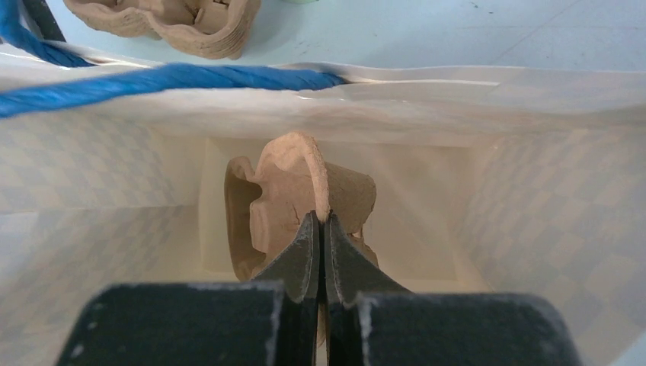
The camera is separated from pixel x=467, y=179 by 35 cm.
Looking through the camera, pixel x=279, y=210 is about 19 cm away.
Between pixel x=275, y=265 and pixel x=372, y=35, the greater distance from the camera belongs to pixel x=372, y=35.
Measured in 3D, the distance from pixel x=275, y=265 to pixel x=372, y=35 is 37 cm.
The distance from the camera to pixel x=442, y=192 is 36 cm.
